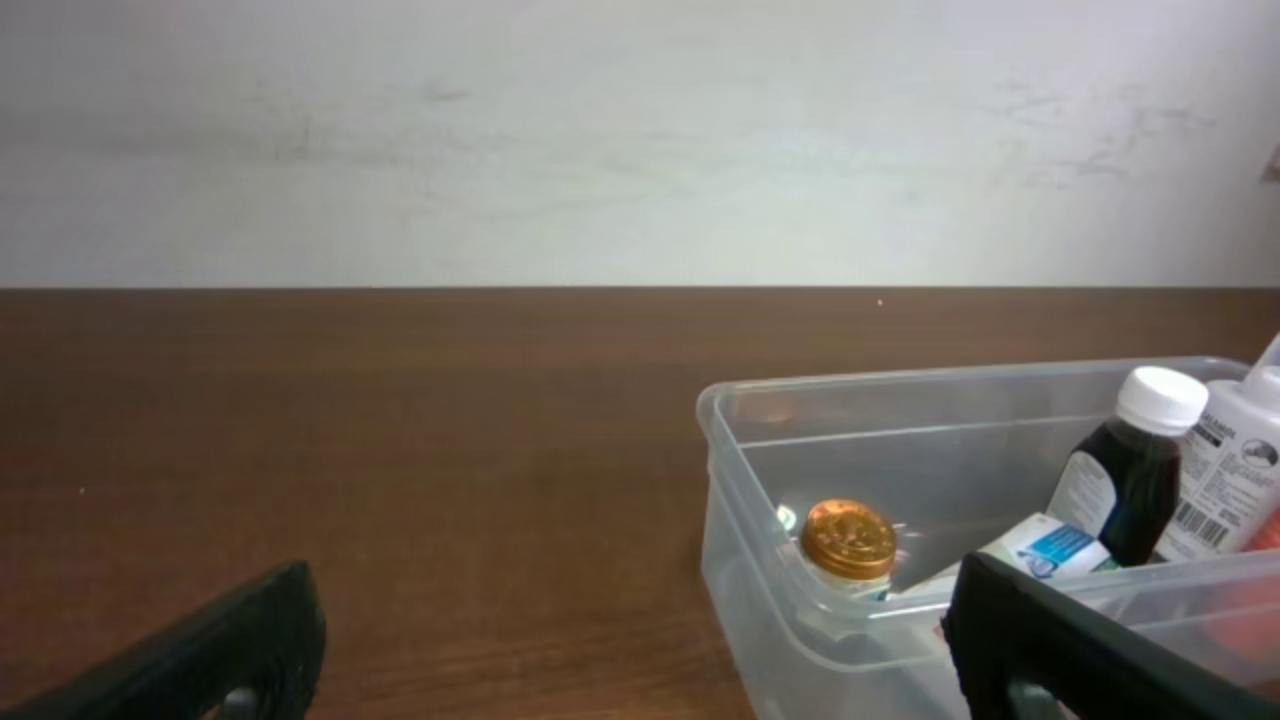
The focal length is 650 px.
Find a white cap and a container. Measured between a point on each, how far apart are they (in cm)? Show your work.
White cap: at (1163, 403), depth ≈ 29.1 cm
Container: at (941, 443), depth ≈ 34.3 cm
Difference across the image ≈ 8.2 cm
Depth difference = 34.3 - 29.1 = 5.2 cm
Total distance = sqrt(difference across the image^2 + depth difference^2) = sqrt(8.2^2 + 5.2^2) = 9.7 cm
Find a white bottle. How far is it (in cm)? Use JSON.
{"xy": [1229, 503], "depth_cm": 31.8}
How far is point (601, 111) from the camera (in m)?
0.56
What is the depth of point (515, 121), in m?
0.55
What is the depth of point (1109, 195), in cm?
68.8
